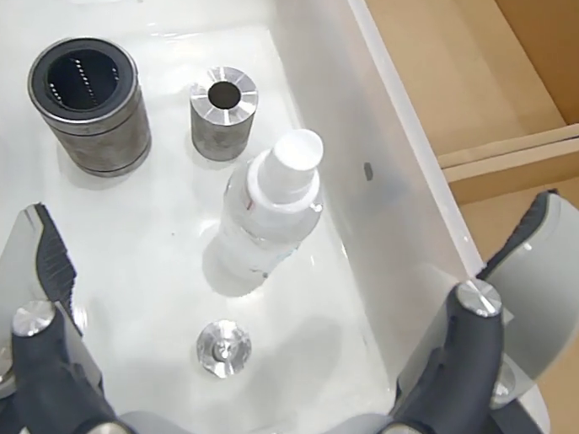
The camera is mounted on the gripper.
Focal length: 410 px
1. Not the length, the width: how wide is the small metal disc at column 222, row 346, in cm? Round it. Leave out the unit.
3
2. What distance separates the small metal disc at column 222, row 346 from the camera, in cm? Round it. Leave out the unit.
22
